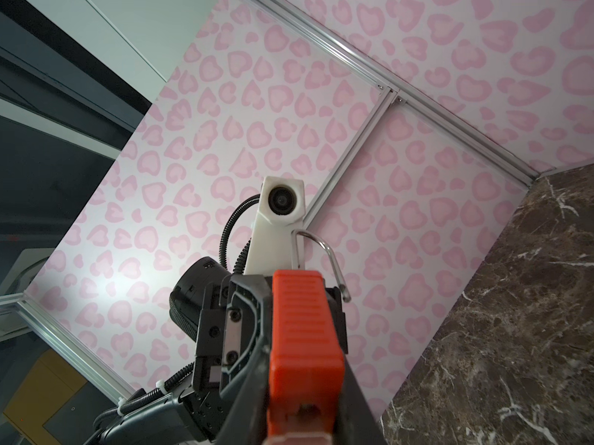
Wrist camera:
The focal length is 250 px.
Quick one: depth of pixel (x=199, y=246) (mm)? 694
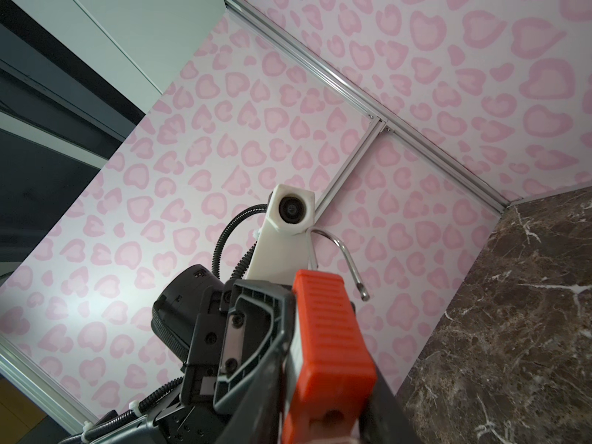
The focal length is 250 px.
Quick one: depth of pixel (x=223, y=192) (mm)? 713
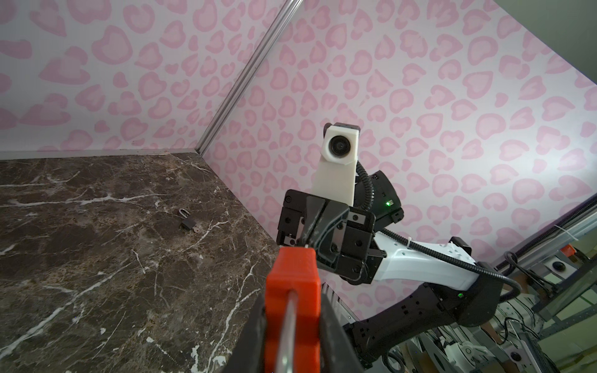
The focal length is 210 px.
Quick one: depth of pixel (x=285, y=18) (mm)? 700
